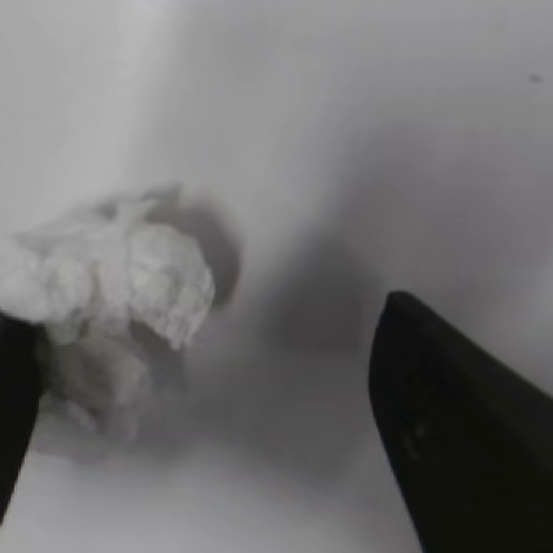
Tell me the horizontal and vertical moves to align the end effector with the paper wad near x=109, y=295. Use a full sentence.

To center the paper wad near x=109, y=295 on the tool axis, the gripper moves 1.8 centimeters to the left and 1.2 centimeters up.

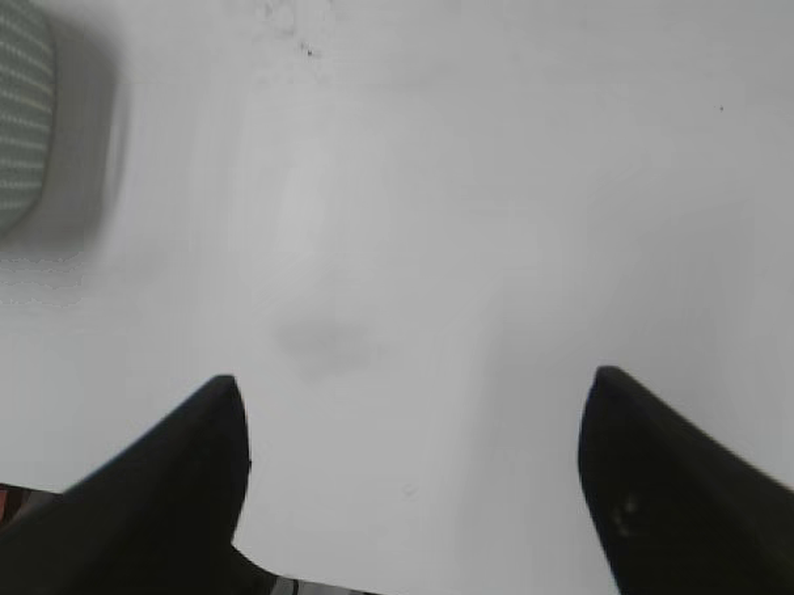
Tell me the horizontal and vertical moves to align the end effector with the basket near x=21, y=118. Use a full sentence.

To center the basket near x=21, y=118 on the tool axis, the gripper moves 19.7 centimeters to the left and 1.6 centimeters up.

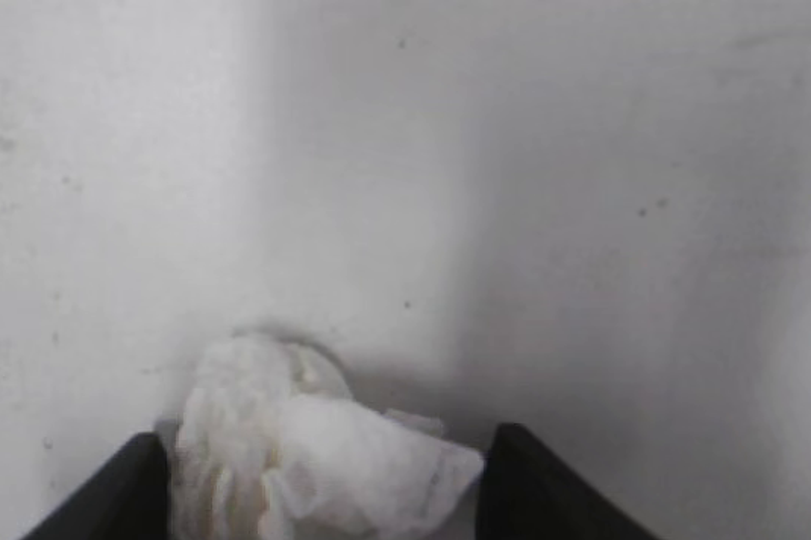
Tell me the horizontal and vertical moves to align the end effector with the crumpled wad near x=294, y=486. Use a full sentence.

To center the crumpled wad near x=294, y=486 on the tool axis, the gripper moves 0.5 centimeters to the left and 0.9 centimeters up.

